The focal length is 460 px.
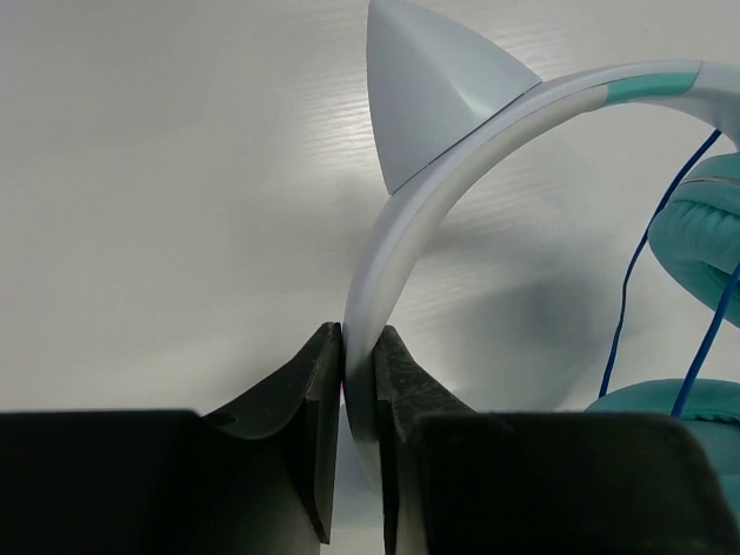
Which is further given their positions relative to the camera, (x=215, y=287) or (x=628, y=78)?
(x=215, y=287)

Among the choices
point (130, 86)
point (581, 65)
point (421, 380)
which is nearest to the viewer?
point (421, 380)

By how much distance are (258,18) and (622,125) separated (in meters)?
0.198

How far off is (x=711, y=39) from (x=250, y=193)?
0.264 meters

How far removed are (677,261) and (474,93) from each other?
0.092 meters

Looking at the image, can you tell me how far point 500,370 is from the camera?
247mm

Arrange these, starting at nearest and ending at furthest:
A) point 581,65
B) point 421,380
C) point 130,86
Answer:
point 421,380
point 130,86
point 581,65

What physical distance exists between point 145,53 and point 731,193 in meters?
0.242

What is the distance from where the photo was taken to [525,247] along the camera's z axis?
24.5 cm

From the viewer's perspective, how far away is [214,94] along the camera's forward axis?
0.223 metres

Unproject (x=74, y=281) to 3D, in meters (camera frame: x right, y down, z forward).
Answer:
(-0.141, 0.002, 0.221)

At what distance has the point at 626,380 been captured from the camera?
0.256m

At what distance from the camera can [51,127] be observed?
216 mm

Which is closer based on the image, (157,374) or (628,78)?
(628,78)

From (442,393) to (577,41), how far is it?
0.766ft

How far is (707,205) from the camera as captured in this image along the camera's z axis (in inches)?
5.32

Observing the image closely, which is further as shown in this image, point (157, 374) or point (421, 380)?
point (157, 374)

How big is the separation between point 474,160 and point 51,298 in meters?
0.211

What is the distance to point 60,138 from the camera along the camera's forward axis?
21.6 centimetres

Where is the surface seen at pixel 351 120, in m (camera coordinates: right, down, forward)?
(-0.009, -0.079, 0.231)

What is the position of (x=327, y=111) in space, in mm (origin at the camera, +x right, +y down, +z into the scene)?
(-21, -83, 230)

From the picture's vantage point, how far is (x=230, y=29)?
8.75 inches

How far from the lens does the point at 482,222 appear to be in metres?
0.242
